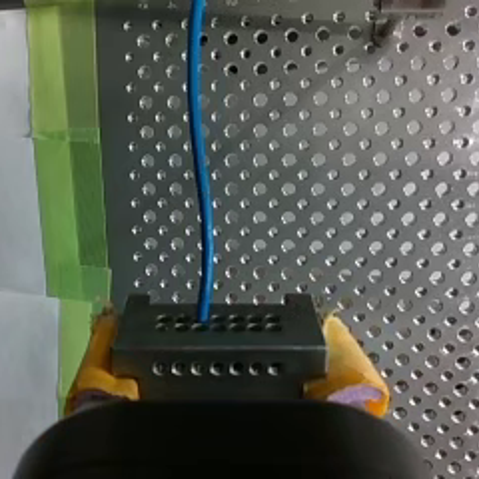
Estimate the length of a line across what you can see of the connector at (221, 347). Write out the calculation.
True span ~ 4.1 cm
Endpoints: (112, 347), (324, 347)
Span in the image = 324 - 112 = 212 px
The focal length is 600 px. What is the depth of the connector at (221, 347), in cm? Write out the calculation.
Depth = focal length * true span / span in the image = 600 * 4.1 / 212 = 11.6 cm
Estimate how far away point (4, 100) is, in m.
0.435
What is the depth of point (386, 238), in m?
0.410
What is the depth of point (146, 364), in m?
0.118
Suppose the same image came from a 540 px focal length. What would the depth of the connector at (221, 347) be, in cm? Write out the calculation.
Depth = focal length * true span / span in the image = 540 * 4.1 / 212 = 10.4 cm
